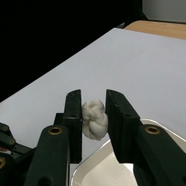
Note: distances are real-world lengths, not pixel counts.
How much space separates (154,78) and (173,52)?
0.297ft

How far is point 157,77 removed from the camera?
0.340 m

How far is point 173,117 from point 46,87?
317 millimetres

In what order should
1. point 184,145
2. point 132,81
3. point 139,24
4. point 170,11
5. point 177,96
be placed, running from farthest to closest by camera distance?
point 170,11, point 139,24, point 132,81, point 177,96, point 184,145

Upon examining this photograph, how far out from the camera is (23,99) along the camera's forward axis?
17.49 inches

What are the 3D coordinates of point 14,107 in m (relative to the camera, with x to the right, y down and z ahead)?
(-0.207, 0.040, 0.428)

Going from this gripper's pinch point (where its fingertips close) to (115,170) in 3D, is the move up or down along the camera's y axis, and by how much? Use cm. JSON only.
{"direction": "down", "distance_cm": 9.9}

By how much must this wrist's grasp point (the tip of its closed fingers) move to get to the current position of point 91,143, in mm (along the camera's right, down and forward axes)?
(-3, 77, 165)

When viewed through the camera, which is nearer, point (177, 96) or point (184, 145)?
point (184, 145)

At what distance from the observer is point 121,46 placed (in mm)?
481

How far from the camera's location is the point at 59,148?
61 mm

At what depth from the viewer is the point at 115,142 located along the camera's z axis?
0.086m

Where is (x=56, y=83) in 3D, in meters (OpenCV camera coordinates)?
(-0.100, -0.026, 0.451)

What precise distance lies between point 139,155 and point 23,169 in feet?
0.154

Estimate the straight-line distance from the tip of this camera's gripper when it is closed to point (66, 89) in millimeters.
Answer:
308

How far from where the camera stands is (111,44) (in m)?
0.507

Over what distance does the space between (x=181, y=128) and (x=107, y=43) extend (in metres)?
0.352

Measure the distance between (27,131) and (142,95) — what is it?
0.802ft

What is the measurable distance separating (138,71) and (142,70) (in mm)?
10

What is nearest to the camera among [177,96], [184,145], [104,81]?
[184,145]

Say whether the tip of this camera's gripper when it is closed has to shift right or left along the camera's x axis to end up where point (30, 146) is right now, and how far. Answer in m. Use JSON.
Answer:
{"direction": "left", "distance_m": 0.119}

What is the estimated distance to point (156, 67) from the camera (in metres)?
0.362

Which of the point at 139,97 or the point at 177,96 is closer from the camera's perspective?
the point at 177,96

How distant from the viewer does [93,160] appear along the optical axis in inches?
9.54

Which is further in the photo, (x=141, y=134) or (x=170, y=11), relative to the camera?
(x=170, y=11)

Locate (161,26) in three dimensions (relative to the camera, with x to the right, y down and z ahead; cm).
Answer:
(19.8, -19.5, 50.3)

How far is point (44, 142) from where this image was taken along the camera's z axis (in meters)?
0.064
